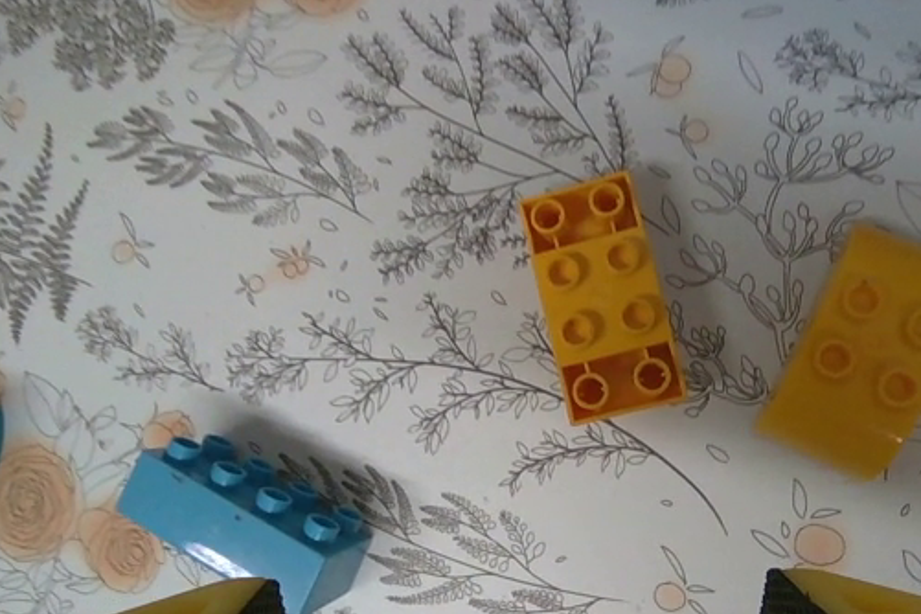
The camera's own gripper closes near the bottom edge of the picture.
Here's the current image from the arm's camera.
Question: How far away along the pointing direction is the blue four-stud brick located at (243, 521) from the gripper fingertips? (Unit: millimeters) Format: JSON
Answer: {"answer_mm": 84}

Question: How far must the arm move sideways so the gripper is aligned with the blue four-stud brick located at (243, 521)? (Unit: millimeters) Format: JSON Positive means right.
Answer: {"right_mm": -73}

